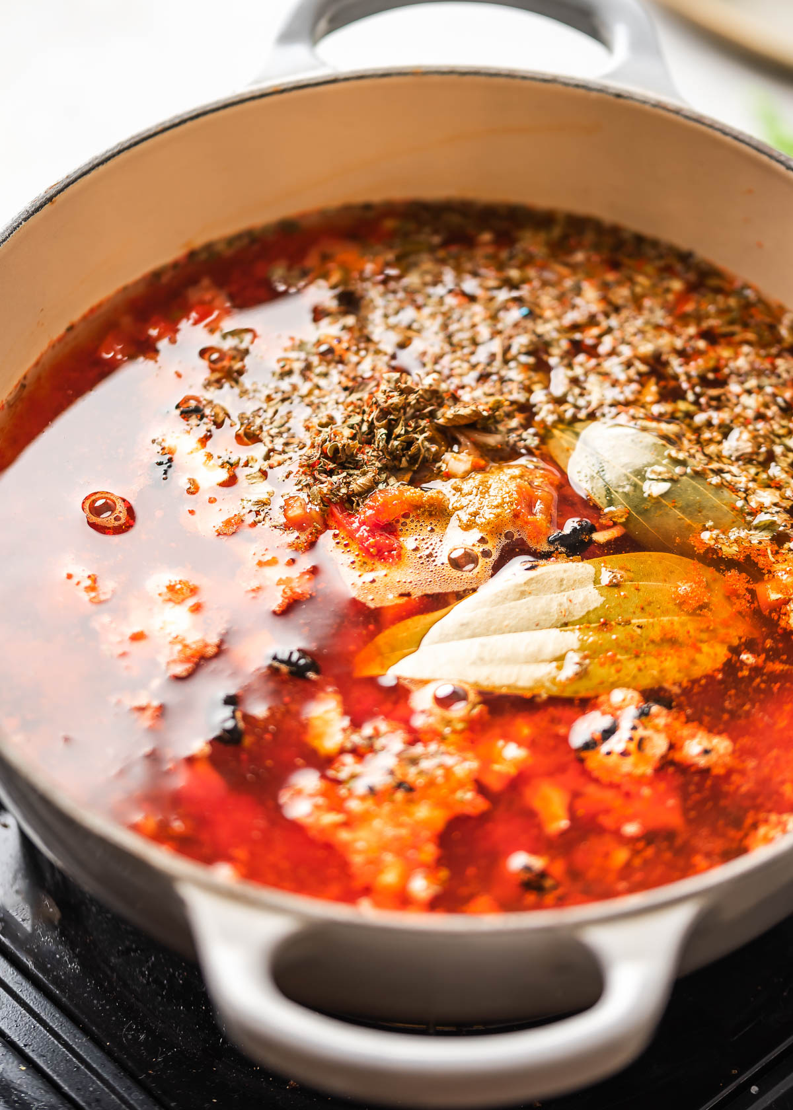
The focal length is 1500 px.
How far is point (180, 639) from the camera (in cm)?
30.0
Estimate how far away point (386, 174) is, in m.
0.392
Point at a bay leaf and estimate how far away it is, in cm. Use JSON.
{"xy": [579, 628], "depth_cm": 30.4}
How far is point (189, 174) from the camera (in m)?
0.367
